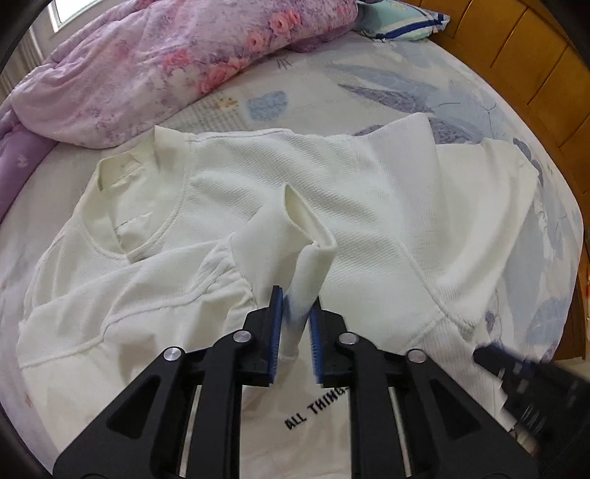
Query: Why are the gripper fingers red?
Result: They aren't red; the gripper fingers are black with a bluish sheen near the tips.
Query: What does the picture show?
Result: Black robot grippers are reaching over a pale garment spread out on a bed with patterned bedding.
Query: I want to know how far the surface at [169, 88] is from the camera.
Result: That's 22.4cm.
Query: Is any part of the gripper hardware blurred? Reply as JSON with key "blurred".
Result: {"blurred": true}
